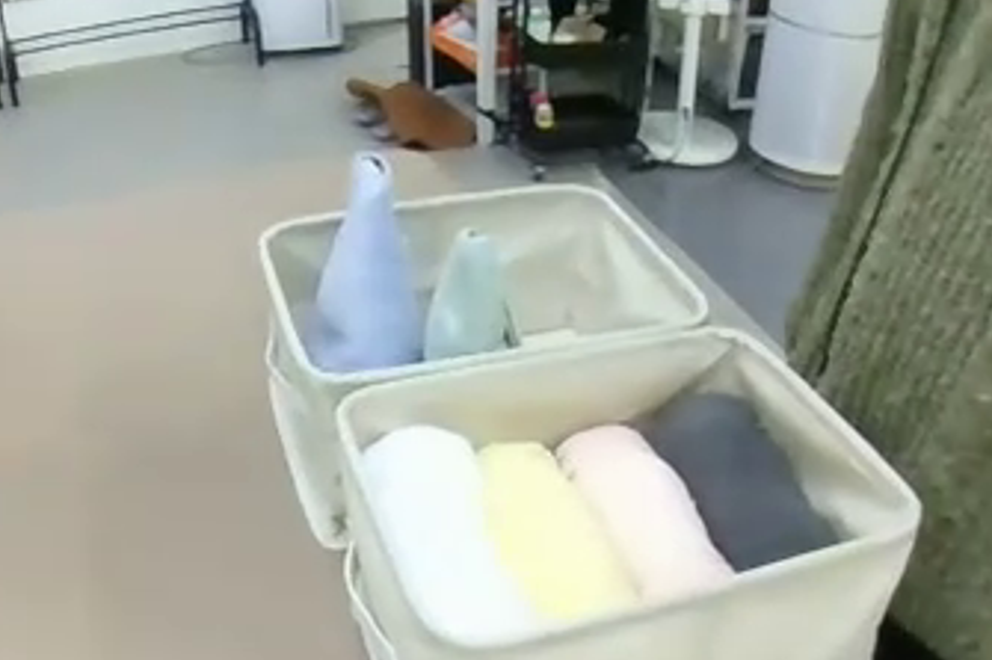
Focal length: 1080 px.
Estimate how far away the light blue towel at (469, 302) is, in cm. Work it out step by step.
Actual size ≈ 7.9 cm
Edge pixels: (469, 232), (469, 356)
Size in the image = 356 - 232 = 124 px
Depth = focal length · actual size / size in the image = 1080 · 7.9 / 124 = 68.8 cm
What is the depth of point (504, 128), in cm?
340.9
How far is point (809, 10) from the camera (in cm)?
283.8
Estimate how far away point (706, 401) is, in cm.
66.9
